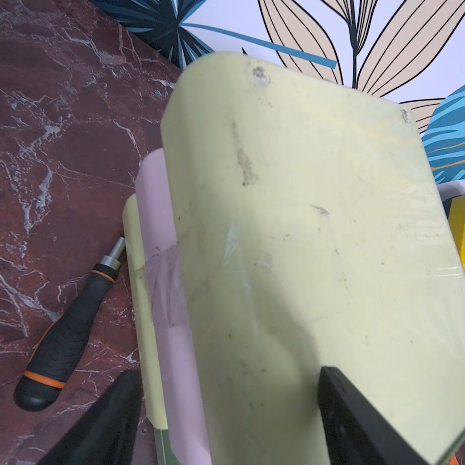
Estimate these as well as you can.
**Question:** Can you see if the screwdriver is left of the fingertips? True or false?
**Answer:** True.

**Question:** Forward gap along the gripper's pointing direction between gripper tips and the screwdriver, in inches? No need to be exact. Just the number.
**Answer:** 4

